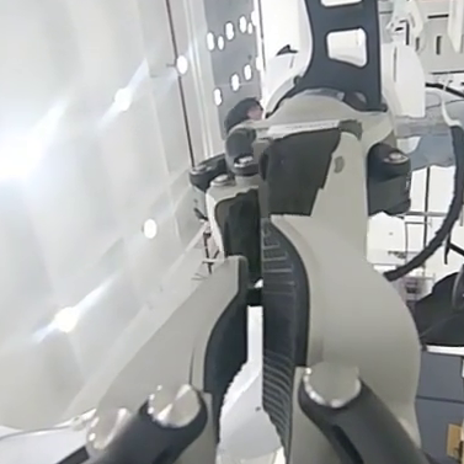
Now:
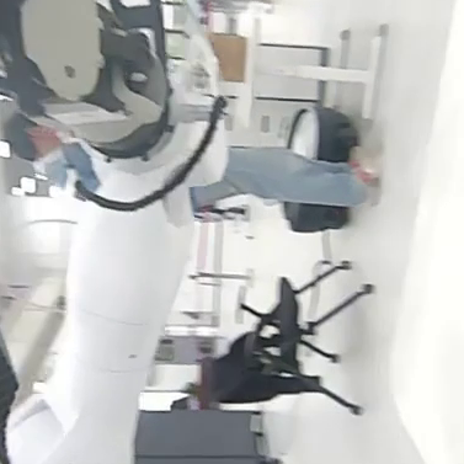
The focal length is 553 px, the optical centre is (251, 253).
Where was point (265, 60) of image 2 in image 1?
out of view
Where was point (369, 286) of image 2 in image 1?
out of view
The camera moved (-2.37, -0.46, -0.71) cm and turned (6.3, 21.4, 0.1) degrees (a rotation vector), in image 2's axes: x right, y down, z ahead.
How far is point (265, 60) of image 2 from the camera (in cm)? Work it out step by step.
In image 1: out of view, so can't triangulate
Depth: about 313.8 cm
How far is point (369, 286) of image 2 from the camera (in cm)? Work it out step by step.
In image 1: out of view, so can't triangulate
Depth: about 265.1 cm
